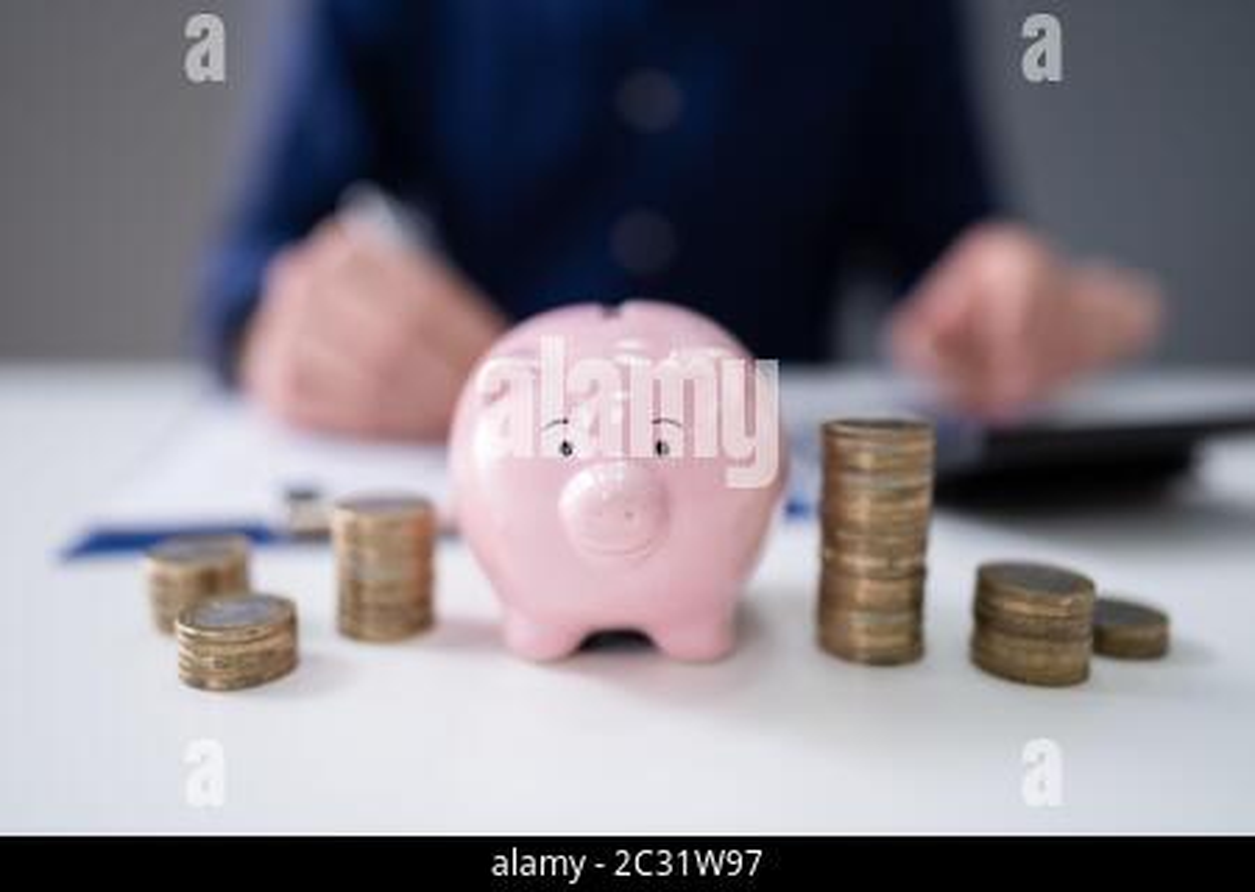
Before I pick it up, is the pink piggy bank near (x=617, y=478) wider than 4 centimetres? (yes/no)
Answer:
yes
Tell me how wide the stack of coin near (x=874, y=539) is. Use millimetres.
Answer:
roughly 22 millimetres
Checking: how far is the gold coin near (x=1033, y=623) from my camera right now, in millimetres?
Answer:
roughly 351 millimetres
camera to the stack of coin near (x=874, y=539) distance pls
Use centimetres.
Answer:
roughly 35.4 centimetres
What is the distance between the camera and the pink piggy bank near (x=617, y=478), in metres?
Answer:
roughly 0.333 metres
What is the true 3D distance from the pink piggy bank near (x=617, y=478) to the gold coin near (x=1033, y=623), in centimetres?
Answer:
roughly 9.3 centimetres
